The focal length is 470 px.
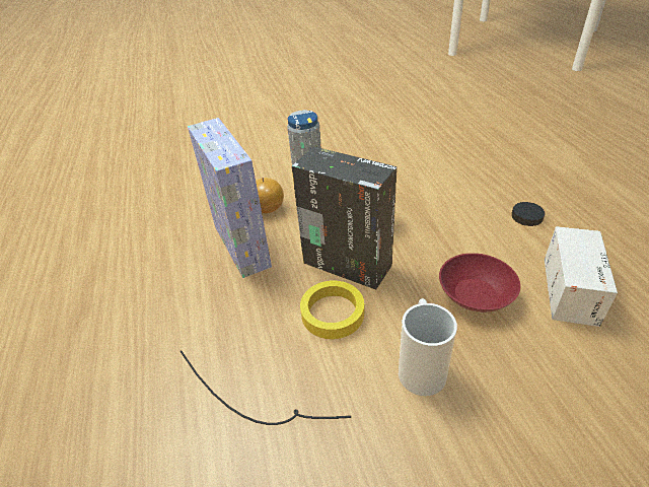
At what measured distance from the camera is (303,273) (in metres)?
0.819

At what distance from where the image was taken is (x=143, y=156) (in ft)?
3.811

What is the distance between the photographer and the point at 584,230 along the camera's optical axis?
746 millimetres

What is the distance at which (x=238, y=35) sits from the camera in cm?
184.2

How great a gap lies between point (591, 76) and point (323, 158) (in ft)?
3.509

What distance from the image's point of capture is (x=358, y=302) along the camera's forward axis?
72.9 cm

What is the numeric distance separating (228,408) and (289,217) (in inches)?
16.48

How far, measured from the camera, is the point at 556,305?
2.289ft

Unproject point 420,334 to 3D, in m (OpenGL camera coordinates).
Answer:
(0.132, -0.125, -0.643)

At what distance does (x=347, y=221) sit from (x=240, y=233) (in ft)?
0.582

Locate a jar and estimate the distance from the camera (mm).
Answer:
(302, 133), 999 mm

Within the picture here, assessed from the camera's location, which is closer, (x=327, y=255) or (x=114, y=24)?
(x=327, y=255)

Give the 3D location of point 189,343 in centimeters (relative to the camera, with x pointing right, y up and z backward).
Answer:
(-20.8, -15.4, -71.9)

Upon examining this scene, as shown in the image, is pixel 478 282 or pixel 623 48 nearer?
pixel 478 282

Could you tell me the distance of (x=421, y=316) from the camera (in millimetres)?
617

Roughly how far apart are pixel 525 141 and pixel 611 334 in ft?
1.860

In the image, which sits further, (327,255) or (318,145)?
(318,145)

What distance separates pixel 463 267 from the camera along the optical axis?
0.782m

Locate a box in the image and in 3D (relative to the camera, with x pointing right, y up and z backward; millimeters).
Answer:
(346, 214), at (33, 44, -706)
